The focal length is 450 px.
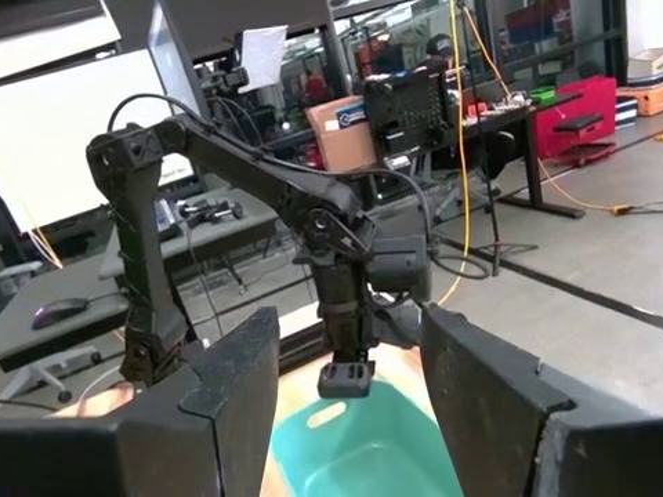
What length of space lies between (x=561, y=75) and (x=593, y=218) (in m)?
2.125

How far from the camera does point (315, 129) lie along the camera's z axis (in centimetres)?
237.1

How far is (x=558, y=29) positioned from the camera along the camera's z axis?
4.198 metres

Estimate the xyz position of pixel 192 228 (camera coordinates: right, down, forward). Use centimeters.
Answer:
(-35.1, -5.1, 111.1)

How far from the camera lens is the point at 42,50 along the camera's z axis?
2.748 m

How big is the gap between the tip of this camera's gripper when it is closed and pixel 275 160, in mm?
400

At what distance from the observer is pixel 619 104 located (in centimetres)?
418.6

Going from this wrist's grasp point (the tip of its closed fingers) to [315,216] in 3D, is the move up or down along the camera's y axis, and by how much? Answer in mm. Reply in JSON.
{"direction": "up", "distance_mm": 53}

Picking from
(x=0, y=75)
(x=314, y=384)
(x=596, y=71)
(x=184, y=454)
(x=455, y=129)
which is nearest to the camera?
(x=184, y=454)

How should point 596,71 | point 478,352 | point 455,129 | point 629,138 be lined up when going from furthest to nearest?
1. point 596,71
2. point 629,138
3. point 455,129
4. point 478,352

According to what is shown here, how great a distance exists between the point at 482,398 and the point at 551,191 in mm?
3771

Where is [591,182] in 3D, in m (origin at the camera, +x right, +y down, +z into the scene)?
(1.939, -0.490, 3.379)

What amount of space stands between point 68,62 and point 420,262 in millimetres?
3224

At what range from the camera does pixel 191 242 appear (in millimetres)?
1029

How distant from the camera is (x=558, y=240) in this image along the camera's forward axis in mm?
2712

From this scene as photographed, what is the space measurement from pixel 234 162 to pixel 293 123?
10.370 ft

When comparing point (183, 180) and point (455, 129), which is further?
point (183, 180)

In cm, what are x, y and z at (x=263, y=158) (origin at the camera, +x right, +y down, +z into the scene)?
(-7.5, -9.9, 48.4)

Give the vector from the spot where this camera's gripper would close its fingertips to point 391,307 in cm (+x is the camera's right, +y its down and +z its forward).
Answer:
(6.2, 4.8, 40.0)

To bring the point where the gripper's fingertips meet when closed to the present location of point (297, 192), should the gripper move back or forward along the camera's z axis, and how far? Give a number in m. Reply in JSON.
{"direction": "forward", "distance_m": 0.360}

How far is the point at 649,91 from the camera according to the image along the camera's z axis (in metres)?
4.225

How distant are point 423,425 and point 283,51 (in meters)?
3.123

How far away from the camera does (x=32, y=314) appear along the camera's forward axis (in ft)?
3.489

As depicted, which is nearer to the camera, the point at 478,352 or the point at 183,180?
the point at 478,352

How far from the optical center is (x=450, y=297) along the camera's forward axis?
245.0 centimetres

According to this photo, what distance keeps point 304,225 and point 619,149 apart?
4.295m

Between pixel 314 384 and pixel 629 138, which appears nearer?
pixel 314 384
